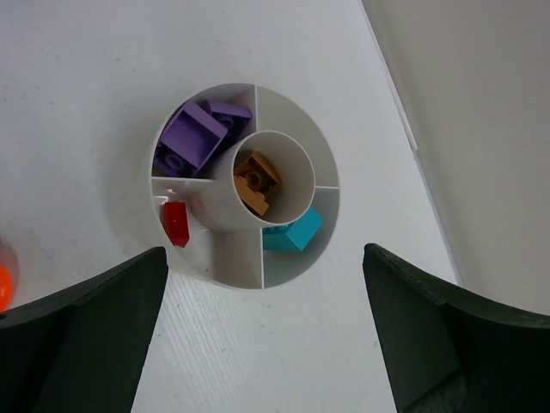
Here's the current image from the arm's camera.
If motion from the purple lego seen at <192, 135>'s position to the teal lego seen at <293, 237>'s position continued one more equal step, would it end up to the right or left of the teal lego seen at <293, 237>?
Right.
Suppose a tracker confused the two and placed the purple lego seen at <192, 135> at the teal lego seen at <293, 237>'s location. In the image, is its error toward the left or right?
Right.
